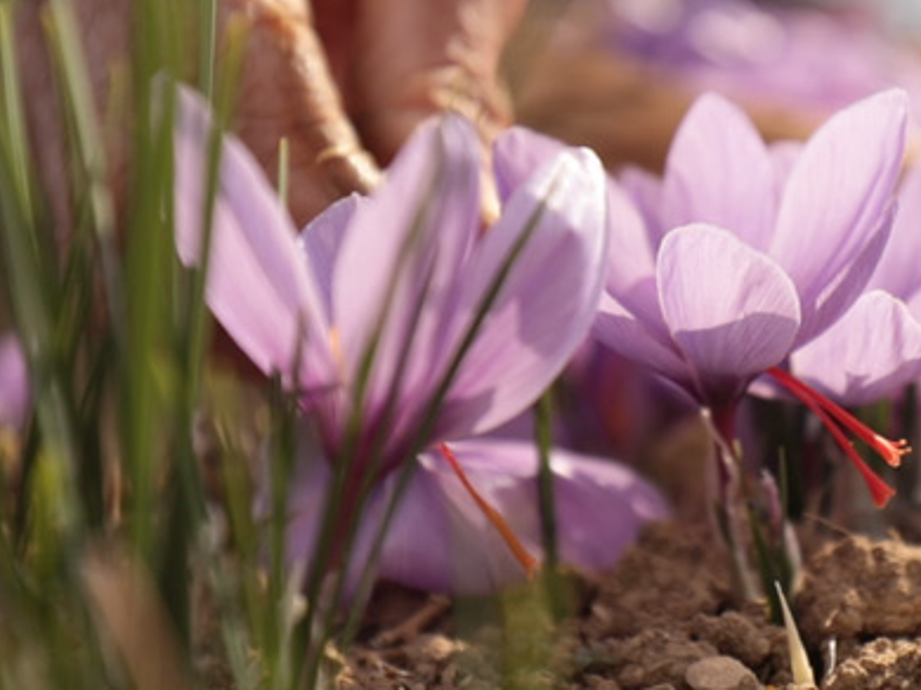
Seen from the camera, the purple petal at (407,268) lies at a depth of 27.1 cm.
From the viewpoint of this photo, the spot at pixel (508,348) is 28.5 cm away.
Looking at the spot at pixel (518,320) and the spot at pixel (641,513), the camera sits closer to the spot at pixel (518,320).
